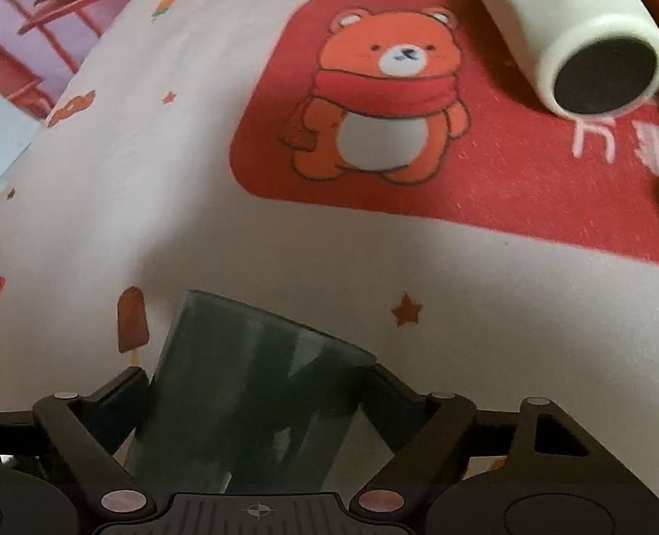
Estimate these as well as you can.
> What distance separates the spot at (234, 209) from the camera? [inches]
The estimated depth of the spot at (234, 209) from the camera is 8.6in.
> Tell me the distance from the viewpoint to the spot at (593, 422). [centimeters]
The spot at (593, 422) lies at roughly 13.4cm from the camera.
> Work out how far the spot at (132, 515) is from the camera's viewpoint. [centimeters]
The distance between the lens and the spot at (132, 515) is 4.9cm.
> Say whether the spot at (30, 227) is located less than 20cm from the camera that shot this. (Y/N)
N
